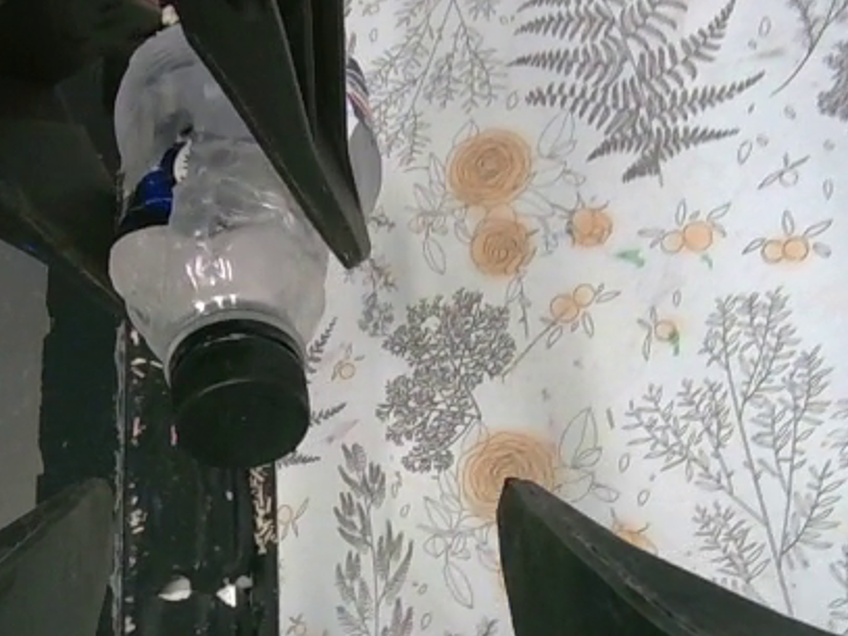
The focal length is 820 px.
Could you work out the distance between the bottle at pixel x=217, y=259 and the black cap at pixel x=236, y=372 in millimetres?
Best guess: 32 mm.
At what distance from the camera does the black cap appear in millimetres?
The camera is 168 mm from the black cap.
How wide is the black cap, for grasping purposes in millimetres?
roughly 28 mm
